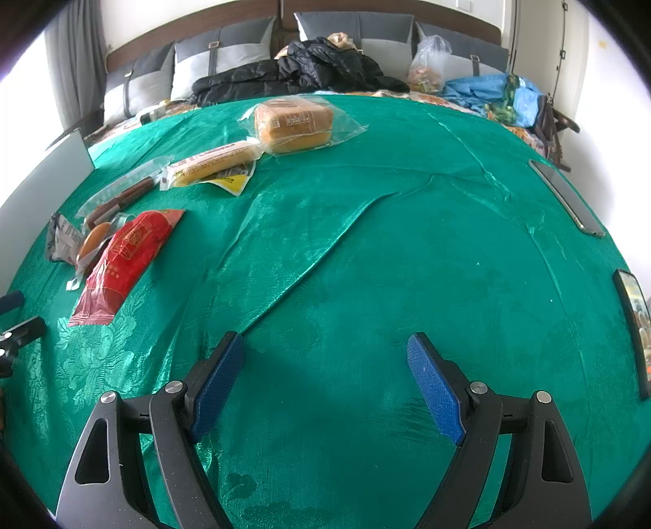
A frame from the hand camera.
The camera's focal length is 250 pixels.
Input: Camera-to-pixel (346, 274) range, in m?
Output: 0.149 meters
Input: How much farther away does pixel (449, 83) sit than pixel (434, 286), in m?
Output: 0.700 meters
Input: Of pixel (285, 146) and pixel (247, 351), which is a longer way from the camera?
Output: pixel (285, 146)
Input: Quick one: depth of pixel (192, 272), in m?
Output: 0.151 meters
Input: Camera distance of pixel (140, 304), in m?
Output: 0.134 meters
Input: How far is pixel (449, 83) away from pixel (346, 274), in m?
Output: 1.285 meters
